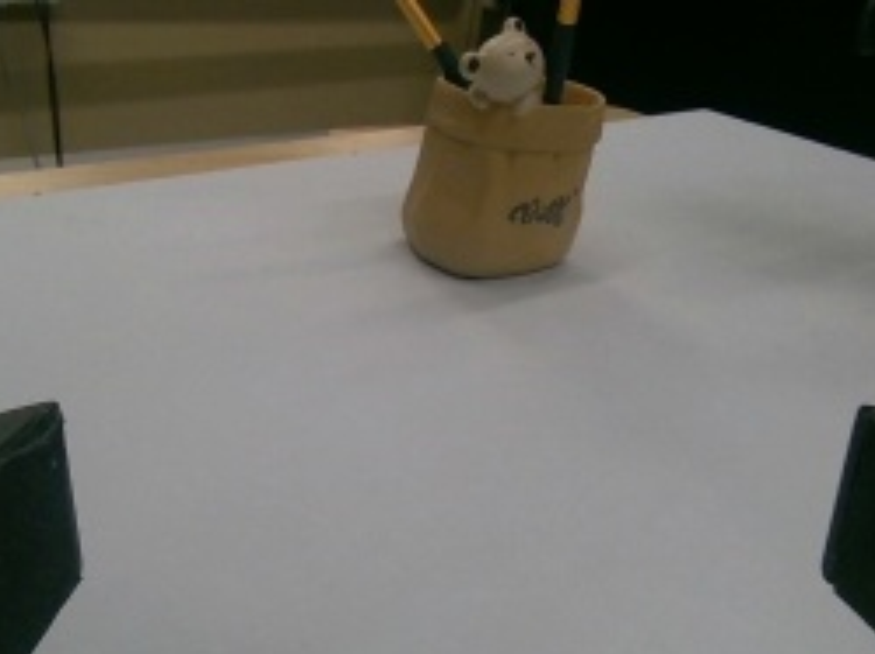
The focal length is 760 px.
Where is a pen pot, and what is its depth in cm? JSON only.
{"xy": [491, 204], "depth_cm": 32.9}
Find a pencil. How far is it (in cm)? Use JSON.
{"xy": [558, 61], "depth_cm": 30.3}
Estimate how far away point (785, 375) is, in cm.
30.3
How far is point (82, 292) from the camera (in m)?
0.31
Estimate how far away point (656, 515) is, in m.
0.23
